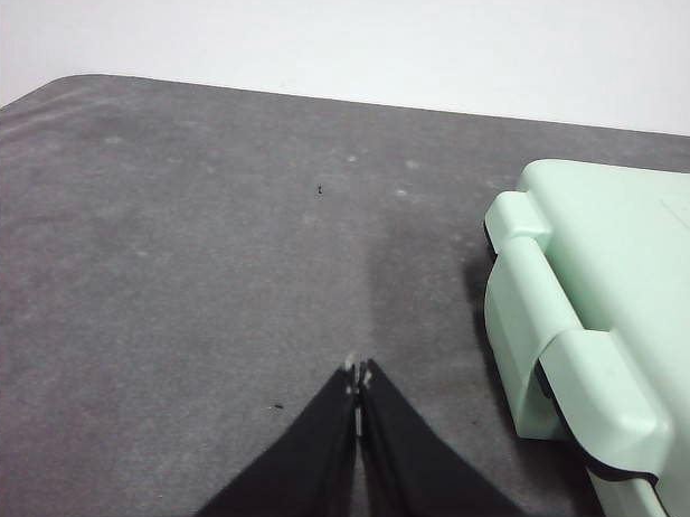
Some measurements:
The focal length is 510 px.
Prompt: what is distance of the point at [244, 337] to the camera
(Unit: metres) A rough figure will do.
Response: The depth is 0.30 metres.

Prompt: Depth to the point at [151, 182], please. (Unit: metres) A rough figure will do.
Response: Approximately 0.44 metres.

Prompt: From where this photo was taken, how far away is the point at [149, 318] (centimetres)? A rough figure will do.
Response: Depth: 30 centimetres.

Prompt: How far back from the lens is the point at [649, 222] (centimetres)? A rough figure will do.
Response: I'd estimate 27 centimetres.

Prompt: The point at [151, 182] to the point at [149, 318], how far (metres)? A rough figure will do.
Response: I get 0.18 metres.

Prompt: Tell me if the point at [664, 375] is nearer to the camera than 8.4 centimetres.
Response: No.

